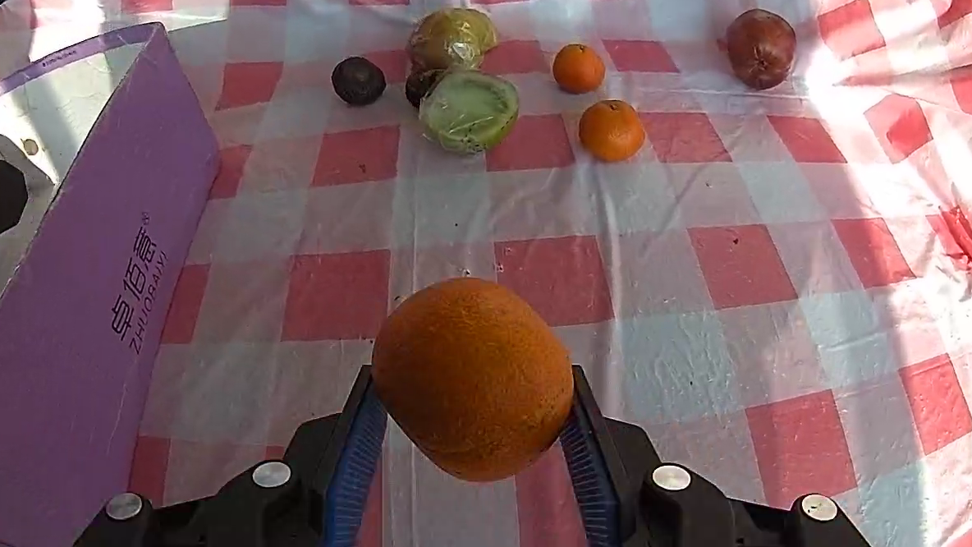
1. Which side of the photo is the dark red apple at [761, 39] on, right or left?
right
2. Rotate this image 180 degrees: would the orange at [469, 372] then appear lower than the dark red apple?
no
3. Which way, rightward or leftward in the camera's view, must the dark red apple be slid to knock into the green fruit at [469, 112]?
leftward
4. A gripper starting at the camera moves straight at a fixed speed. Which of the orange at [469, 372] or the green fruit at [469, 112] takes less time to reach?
the orange
